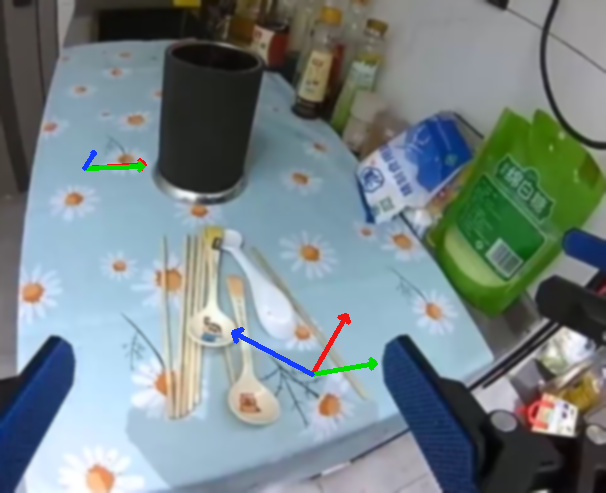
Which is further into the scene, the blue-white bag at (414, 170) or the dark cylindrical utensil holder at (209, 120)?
The blue-white bag is further.
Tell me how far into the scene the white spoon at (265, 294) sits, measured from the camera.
Estimated at 345 millimeters.
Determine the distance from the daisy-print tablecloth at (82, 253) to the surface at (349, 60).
approx 501 millimeters
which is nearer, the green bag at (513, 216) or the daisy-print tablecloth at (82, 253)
The daisy-print tablecloth, I think.
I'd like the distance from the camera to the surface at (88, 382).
256 millimeters or so.
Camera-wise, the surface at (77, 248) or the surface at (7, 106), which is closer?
the surface at (77, 248)
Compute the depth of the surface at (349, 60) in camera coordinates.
It's 581 millimeters away.
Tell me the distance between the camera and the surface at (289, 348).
About 337 millimeters from the camera.
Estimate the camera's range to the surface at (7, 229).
Roughly 1273 millimeters from the viewpoint.
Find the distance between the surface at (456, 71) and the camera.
461 millimeters, roughly.
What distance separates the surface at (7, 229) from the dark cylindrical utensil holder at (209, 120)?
Somewhere around 1468 millimeters.
